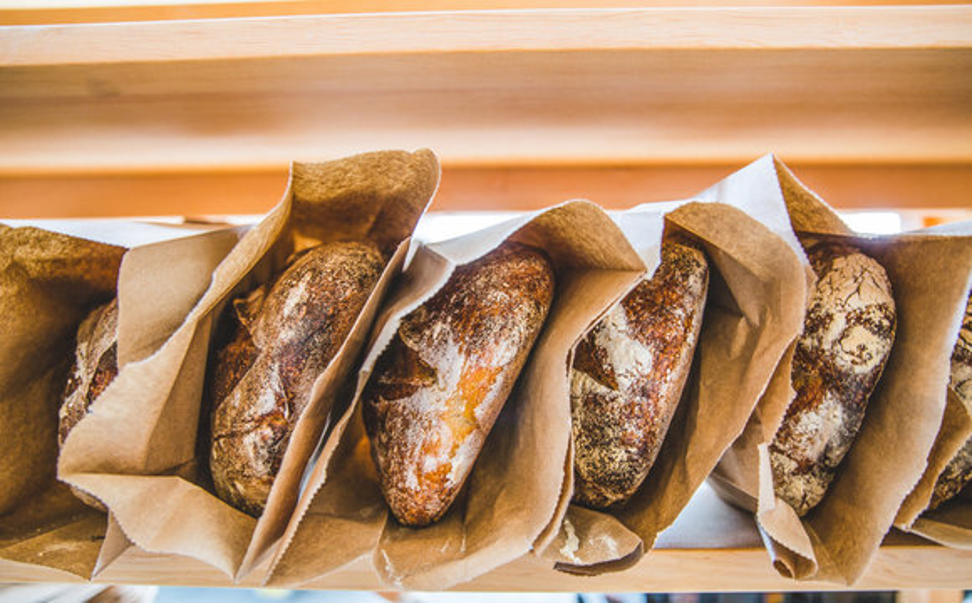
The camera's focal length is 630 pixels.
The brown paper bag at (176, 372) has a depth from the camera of 28.4 centimeters.
